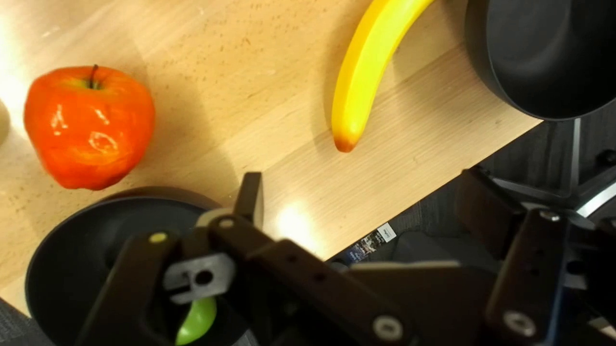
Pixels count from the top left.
Please tell me the depth of the spot at pixel (20, 114) as seen from the camera. -> 272 millimetres.
Estimate the real-world distance between the spot at pixel (20, 114) and the spot at pixel (526, 100). -> 409 millimetres.
Need to know if the spot at pixel (138, 315) is further from the camera than the spot at pixel (64, 328). Yes or no? -> No.
I'd like to know the distance between the spot at pixel (17, 145) and the spot at pixel (474, 19). -> 367 millimetres.
how far between the spot at pixel (64, 328) and the spot at pixel (319, 23) -> 313 millimetres.
What is the distance between the camera and the spot at pixel (17, 145)? -> 279 millimetres.
Tell me the distance from the viewpoint to the spot at pixel (474, 19). -> 266 millimetres.
i need the depth for the spot at pixel (319, 23) -> 288 millimetres.
